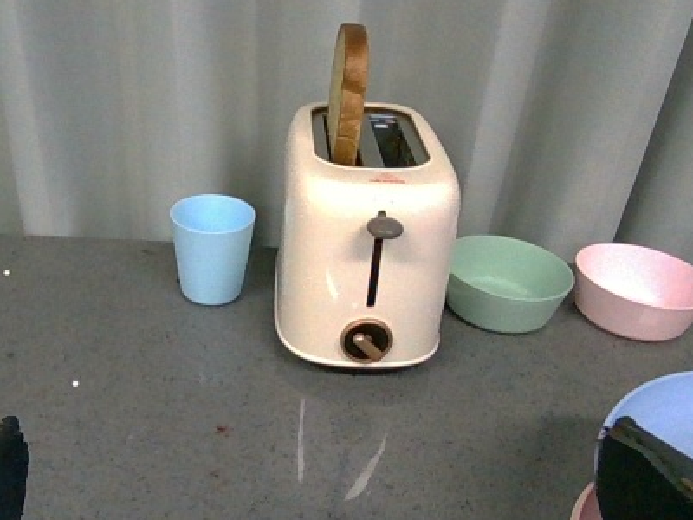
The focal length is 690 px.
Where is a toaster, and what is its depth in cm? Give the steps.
Location: (369, 227)
Edge pixels: (283, 229), (452, 243)
Span in pixels = √((452 − 283)² + (243 − 229)²) = 170 px
True span ≈ 12.6 cm
Distance from the camera = focal length × true span / span in pixels = 690 × 12.6 / 170 = 51.1 cm
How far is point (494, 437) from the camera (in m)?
0.51
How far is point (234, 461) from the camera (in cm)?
48.6
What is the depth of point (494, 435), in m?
0.52
